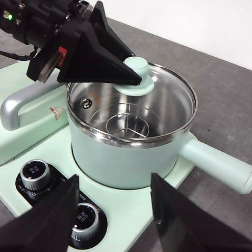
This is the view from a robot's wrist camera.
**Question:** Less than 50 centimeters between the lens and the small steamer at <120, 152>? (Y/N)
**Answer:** Y

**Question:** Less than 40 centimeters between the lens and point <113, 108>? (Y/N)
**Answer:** Y

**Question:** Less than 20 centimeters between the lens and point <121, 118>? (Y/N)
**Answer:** N

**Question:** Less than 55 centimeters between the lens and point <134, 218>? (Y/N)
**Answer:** Y

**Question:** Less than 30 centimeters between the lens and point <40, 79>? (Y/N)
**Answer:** Y

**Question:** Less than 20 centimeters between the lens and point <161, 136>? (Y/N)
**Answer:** N

